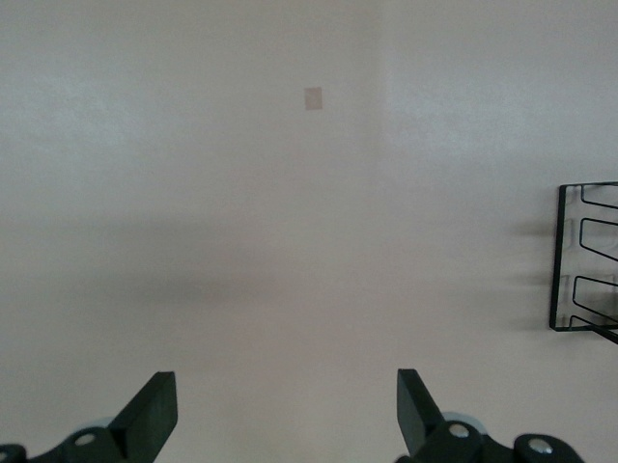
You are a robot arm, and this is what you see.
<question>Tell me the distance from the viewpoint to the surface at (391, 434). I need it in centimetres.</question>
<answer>61.9</answer>
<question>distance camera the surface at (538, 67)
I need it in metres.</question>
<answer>0.512</answer>
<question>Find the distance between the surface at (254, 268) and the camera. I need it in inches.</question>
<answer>22.2</answer>
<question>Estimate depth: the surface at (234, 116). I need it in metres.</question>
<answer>0.523</answer>
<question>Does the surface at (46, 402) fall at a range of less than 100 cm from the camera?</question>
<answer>Yes.</answer>
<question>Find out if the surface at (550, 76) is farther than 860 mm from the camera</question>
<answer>No.</answer>
